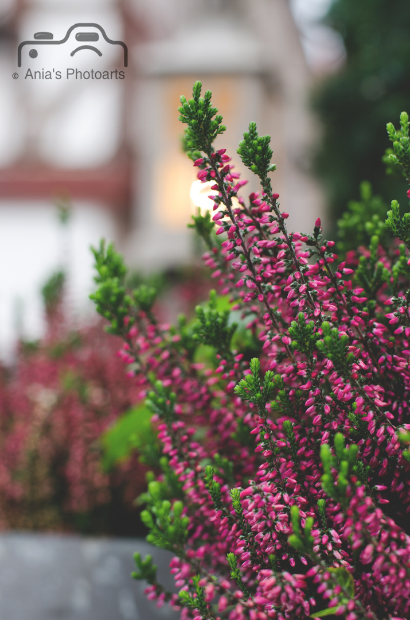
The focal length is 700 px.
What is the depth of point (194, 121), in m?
0.20
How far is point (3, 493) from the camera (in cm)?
38.4
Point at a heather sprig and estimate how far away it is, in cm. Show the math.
Position in the image: (200, 120)
Endpoints: (195, 82), (208, 156)
Span in pixels = √((208 - 195)² + (156 - 82)²) = 75 px
Physical span ≈ 2.2 cm
Distance = focal length × physical span / span in pixels = 700 × 2.2 / 75 = 20.5 cm
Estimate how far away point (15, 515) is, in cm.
39.0
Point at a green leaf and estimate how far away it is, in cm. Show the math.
Position in the image: (126, 435)
Endpoints: (102, 465), (148, 409)
Span in pixels = √((148 - 102)² + (465 - 409)²) = 72 px
Physical span ≈ 3.3 cm
Distance = focal length × physical span / span in pixels = 700 × 3.3 / 72 = 32.1 cm
